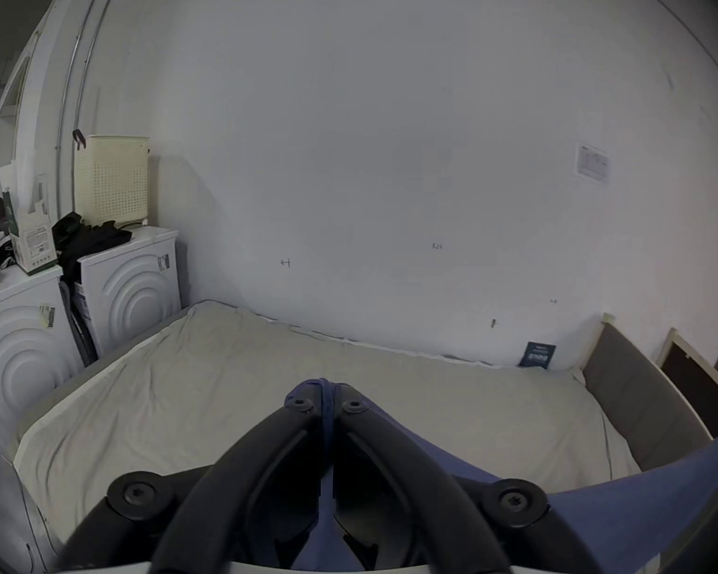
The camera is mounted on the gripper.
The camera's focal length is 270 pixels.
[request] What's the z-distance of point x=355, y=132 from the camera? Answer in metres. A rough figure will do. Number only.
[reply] 0.94
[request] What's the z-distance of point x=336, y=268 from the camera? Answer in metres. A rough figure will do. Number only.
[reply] 1.14
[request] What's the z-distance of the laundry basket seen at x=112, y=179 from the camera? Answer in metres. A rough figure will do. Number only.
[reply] 0.81
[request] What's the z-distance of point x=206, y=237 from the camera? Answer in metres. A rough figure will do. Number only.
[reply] 1.22
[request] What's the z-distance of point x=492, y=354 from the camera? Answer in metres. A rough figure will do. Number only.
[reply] 1.15
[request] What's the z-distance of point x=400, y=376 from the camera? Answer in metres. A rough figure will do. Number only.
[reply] 0.96
